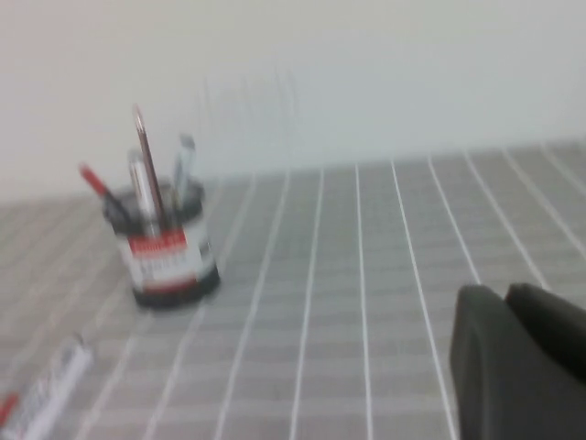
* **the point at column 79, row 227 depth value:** 70 centimetres
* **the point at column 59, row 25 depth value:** 69 centimetres
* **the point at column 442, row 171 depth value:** 68 centimetres
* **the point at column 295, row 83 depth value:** 70 centimetres
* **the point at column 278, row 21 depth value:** 66 centimetres
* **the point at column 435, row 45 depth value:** 66 centimetres
